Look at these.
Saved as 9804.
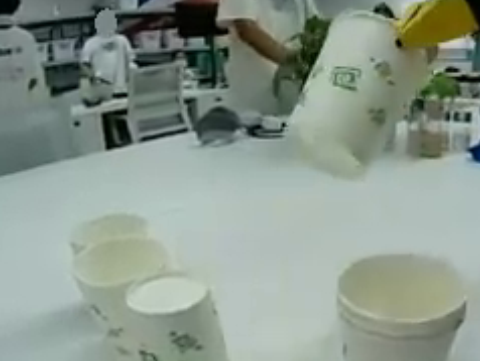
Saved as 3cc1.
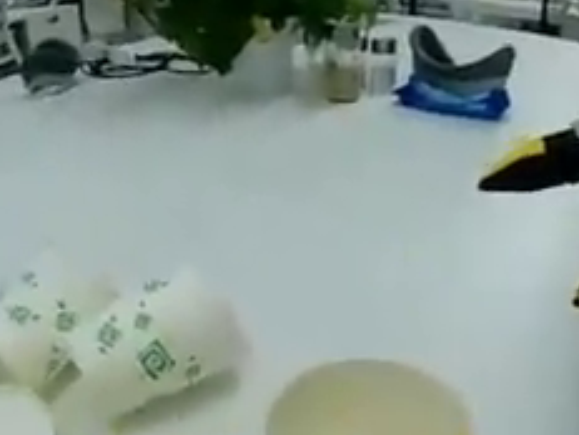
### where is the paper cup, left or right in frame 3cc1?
Left.

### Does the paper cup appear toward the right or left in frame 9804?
Right.

